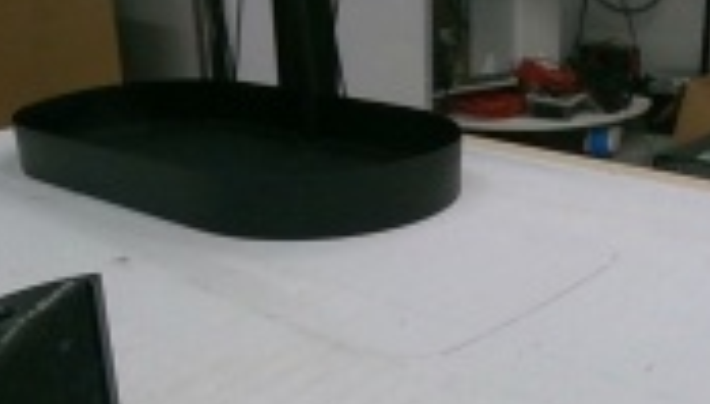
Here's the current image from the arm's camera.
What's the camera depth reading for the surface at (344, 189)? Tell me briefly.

39.9 cm from the camera.

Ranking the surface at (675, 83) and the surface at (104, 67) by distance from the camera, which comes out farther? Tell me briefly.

That would be the surface at (675, 83).

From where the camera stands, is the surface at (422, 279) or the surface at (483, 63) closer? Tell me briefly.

Should be the surface at (422, 279).

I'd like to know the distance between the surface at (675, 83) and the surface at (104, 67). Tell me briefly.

roughly 225.6 cm

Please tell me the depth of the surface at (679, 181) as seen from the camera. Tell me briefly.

Its depth is about 45.9 cm.

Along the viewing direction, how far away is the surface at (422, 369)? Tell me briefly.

Roughly 27.6 cm.

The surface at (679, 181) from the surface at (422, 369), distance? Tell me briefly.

~24.5 cm

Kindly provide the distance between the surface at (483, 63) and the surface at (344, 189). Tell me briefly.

The distance is about 318.6 cm.

